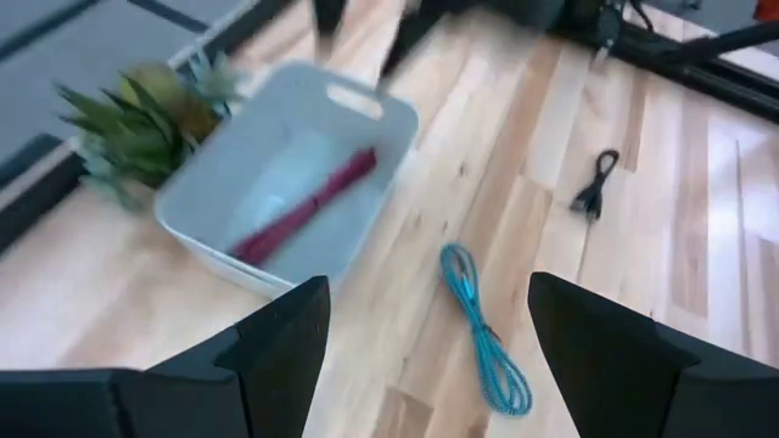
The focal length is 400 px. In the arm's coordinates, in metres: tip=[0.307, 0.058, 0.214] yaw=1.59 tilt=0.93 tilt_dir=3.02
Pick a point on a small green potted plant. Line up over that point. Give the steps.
Small green potted plant: pixel (144, 127)
Going straight down, the gripper lands at: (355, 405)
Gap right in the image ≈ -0.167 m
Gap up in the image ≈ 0.163 m
Image right, in the arm's axes = (cos(yaw), sin(yaw)) = (cos(1.59), sin(1.59)) = (-0.019, 1.000)
Image up, in the arm's axes = (-sin(yaw), cos(yaw)) = (-1.000, -0.019)
Move = gap right * image right + gap up * image up = -0.167 * (-0.019, 1.000) + 0.163 * (-1.000, -0.019) = (-0.160, -0.170) m
Goal = tip + move = (0.307, 0.058) + (-0.160, -0.170) = (0.147, -0.112) m
Distance to move = sqrt((-0.160)^2 + (-0.170)^2) = 0.233 m
Lined up before moving (within 0.02 m)? 0.233 >= 0.02, so no
